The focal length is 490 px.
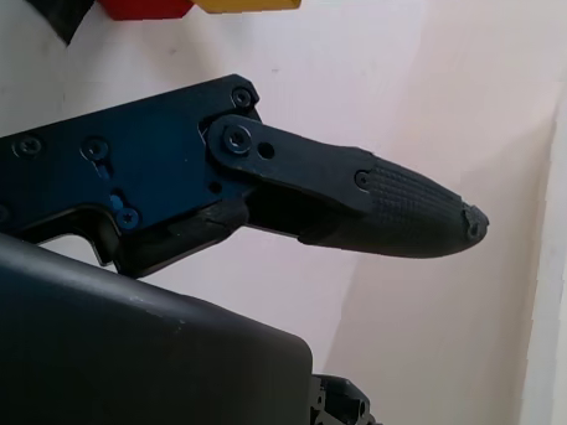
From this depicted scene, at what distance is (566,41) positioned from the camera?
38.15 inches

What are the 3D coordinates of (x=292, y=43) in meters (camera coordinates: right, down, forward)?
(0.008, -0.154, 0.448)

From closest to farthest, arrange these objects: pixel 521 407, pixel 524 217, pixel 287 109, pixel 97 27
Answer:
1. pixel 97 27
2. pixel 287 109
3. pixel 521 407
4. pixel 524 217

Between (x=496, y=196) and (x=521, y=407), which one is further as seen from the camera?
(x=496, y=196)

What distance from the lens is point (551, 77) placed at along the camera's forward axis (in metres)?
0.98

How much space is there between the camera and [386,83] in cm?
74.9

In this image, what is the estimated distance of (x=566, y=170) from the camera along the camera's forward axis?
80.6 cm

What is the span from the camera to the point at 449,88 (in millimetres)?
980

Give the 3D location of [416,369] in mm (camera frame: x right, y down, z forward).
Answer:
(214, 255, 787)

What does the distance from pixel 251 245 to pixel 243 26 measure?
0.630 feet

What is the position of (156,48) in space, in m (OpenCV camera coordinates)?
(-0.074, -0.096, 0.285)

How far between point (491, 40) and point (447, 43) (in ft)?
0.32

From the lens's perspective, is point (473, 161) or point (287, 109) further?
point (473, 161)

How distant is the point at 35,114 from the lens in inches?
8.54

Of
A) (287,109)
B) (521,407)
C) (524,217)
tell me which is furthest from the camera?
(524,217)

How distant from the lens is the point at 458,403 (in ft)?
2.55

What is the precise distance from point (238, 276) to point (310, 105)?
194mm

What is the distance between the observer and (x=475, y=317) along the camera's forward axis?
0.83 m

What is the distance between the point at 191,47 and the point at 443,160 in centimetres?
73.4

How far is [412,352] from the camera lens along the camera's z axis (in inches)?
31.25

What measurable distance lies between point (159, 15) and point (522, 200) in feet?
2.87

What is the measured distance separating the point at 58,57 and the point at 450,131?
0.86m

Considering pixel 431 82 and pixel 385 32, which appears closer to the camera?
pixel 385 32
